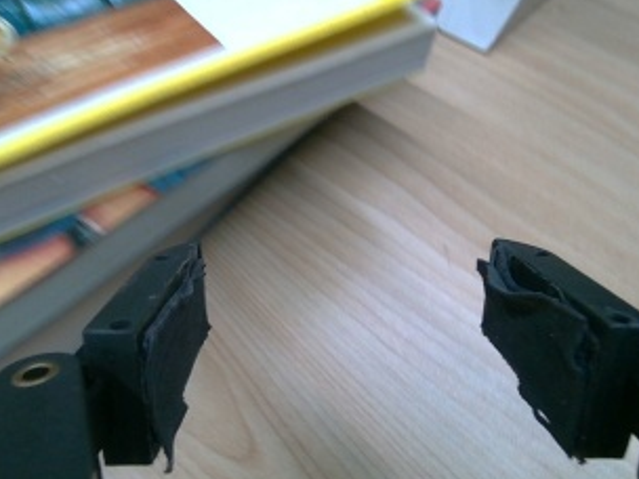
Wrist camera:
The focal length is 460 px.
Input: Which is farther away in this picture, point (209, 219) or the yellow book at (127, 80)? Use a full sentence.
Output: Comparing point (209, 219) with the yellow book at (127, 80), the object at greater depth is point (209, 219).
Input: Camera-to-point (476, 192) range? Measure in inches. Use a full sentence.
Output: In camera coordinates, point (476, 192) has a depth of 7.8 in.
Input: Need to know if point (158, 167) is further from the camera than point (522, 219).
Output: No
